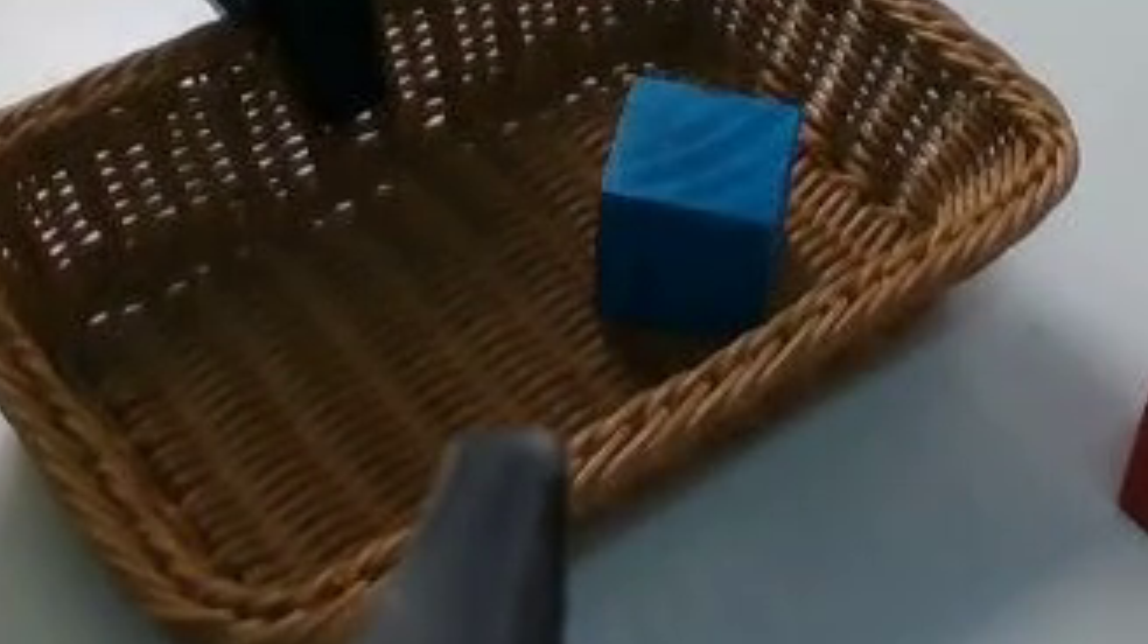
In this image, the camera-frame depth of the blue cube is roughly 586 mm.
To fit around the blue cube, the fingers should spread 49 mm.
